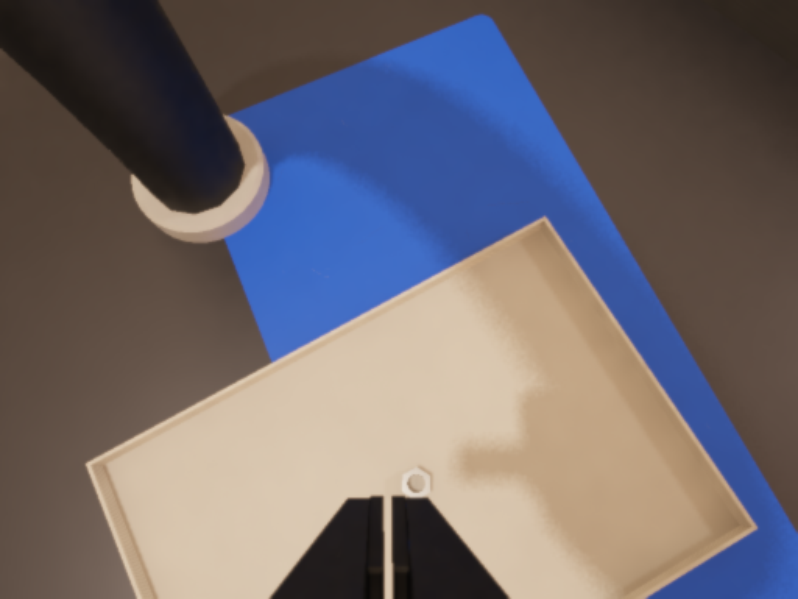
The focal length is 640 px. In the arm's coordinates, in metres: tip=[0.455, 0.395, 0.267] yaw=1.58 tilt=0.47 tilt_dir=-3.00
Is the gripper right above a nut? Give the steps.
Nut: pixel (406, 481)
Going straight down, the gripper lands at: (418, 502)
Offset right in the picture ≈ -0.008 m
Offset up in the picture ≈ 0.012 m
Picture right, in the arm's axes = (cos(yaw), sin(yaw)) = (cos(1.58), sin(1.58)) = (-0.009, 1.000)
Picture up, in the arm's axes = (-sin(yaw), cos(yaw)) = (-1.000, -0.009)
Move = offset right × picture right + offset up × picture up = -0.008 × (-0.009, 1.000) + 0.012 × (-1.000, -0.009) = (-0.012, -0.008) m
Target = tip + move = (0.455, 0.395) + (-0.012, -0.008) = (0.443, 0.387) m
Distance to move = √((-0.012)² + (-0.008)²) = 0.014 m
Lined up (within 0.02 m)? 0.014 < 0.02, so yes
